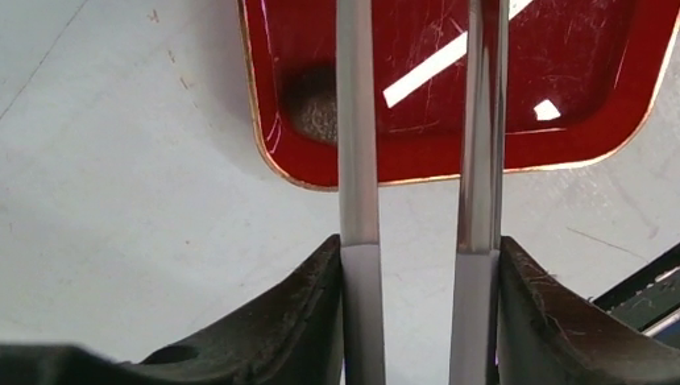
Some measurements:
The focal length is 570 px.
depth excess of the spot at [90, 257] over the spot at [550, 360]: 8 in
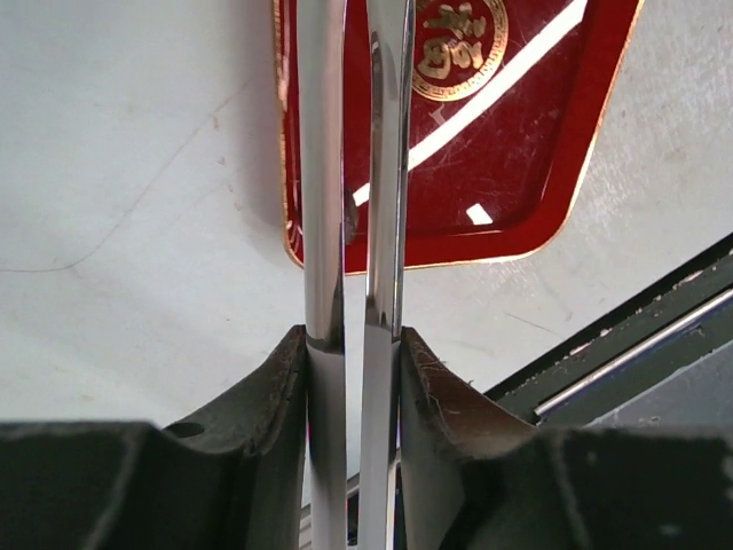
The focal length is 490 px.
depth excess of the spot at [496, 356] over the spot at [58, 148]: 7 in
